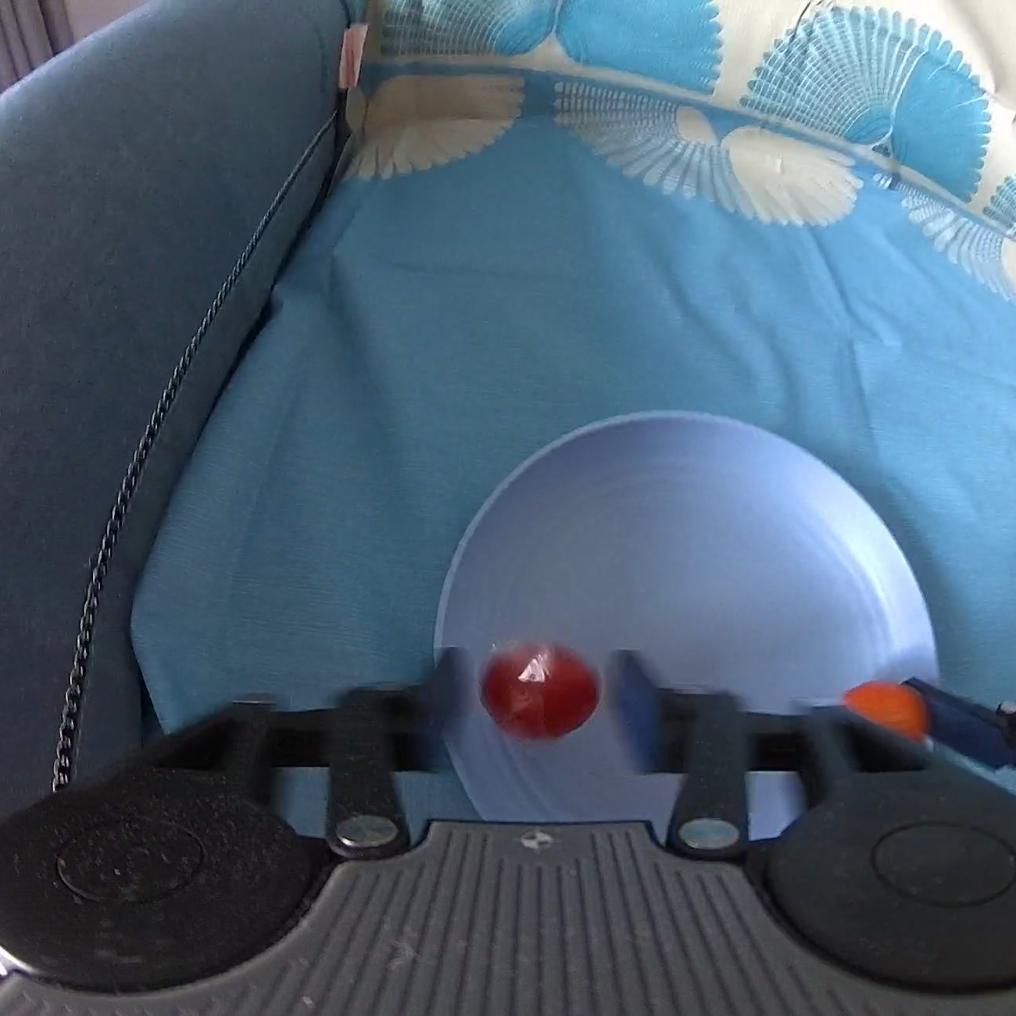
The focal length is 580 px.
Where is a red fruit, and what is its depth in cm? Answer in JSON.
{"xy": [538, 692], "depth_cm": 13.8}
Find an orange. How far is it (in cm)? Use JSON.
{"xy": [885, 703], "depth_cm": 16.1}
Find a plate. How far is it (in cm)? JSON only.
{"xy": [703, 545], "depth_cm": 23.0}
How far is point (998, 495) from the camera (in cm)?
27.1
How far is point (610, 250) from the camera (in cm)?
31.8
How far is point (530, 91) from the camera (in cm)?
37.3
